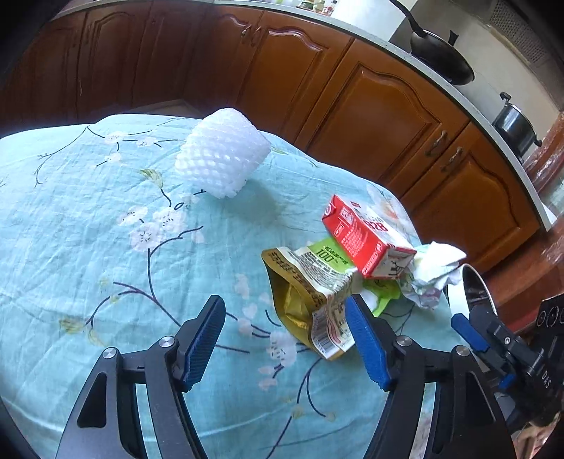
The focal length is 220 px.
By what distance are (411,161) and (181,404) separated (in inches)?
30.10

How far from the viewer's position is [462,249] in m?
0.598

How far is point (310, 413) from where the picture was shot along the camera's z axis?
0.359 ft

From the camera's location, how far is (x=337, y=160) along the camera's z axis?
2.480ft

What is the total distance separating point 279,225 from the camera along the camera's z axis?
19.2cm

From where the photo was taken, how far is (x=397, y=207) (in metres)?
0.313

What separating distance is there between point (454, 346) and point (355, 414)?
6.84 inches

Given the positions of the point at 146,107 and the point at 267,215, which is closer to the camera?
the point at 267,215

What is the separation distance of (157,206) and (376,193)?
0.285 metres

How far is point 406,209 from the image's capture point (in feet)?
2.235

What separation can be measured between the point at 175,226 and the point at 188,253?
0.085ft

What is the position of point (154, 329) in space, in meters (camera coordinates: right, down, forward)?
(-0.078, 0.052, 0.106)

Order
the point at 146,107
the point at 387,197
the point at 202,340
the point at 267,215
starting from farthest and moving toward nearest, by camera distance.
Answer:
the point at 146,107 > the point at 387,197 > the point at 267,215 > the point at 202,340

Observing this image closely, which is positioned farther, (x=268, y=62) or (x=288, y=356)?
(x=268, y=62)

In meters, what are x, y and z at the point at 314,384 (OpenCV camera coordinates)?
(0.020, 0.096, 0.124)

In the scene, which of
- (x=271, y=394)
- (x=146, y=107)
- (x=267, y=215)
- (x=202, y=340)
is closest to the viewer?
(x=202, y=340)

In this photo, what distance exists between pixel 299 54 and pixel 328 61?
130 mm

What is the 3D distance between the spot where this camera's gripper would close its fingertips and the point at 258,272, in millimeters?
36

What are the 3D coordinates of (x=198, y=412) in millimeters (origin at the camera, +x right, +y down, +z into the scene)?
(-49, 96, 88)

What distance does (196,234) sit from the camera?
154 mm

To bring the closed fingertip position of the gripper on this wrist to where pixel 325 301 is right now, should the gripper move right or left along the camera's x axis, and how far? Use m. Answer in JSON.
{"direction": "right", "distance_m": 0.025}

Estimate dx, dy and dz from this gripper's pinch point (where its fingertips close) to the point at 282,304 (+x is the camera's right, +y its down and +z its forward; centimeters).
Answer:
(-0.2, 0.8, 1.3)

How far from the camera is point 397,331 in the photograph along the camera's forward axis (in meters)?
0.175

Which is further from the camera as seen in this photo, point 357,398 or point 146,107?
point 146,107

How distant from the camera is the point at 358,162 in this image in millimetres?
712

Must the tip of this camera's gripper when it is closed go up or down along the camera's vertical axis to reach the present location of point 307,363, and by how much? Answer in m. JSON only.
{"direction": "down", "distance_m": 0.048}

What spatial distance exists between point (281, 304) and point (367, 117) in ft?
2.307
